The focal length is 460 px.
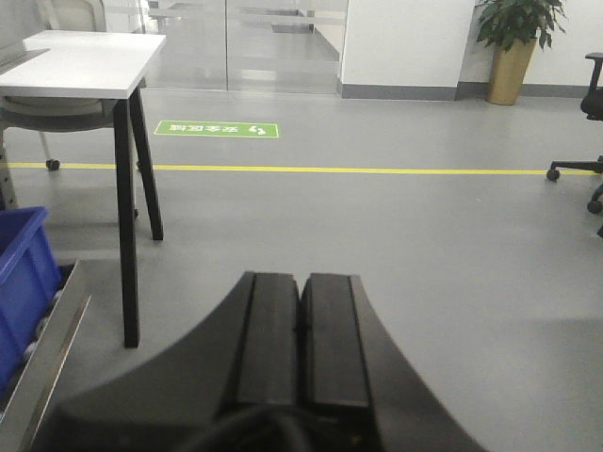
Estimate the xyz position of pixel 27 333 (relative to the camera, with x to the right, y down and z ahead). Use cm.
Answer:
(-64.7, 31.9, 115.8)

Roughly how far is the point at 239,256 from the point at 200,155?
107.1cm

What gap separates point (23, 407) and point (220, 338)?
123.0 centimetres

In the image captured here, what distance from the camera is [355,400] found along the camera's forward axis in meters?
0.075

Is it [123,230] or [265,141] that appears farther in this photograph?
[265,141]

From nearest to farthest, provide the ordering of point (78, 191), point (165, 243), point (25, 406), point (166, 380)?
point (166, 380) → point (25, 406) → point (165, 243) → point (78, 191)

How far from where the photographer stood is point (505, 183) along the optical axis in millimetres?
2570

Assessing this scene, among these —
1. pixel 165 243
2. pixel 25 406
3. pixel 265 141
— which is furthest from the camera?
pixel 265 141

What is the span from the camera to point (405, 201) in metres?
2.287

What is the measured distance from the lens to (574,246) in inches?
78.77

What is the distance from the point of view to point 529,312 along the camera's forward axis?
5.228ft

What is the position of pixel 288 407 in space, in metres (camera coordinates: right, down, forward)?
(0.000, 0.033, 0.075)

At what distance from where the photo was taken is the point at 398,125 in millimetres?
3327

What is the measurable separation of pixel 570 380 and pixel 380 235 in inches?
33.62

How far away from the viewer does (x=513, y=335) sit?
4.889ft

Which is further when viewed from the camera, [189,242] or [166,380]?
[189,242]

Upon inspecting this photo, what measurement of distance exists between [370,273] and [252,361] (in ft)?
5.555

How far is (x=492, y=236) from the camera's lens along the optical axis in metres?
2.027

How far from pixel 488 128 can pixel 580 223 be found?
1.360 meters

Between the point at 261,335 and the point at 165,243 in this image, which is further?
the point at 165,243

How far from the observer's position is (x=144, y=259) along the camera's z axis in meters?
1.633

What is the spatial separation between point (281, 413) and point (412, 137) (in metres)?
3.178

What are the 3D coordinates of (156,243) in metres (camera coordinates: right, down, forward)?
(-0.498, 0.144, 1.744)
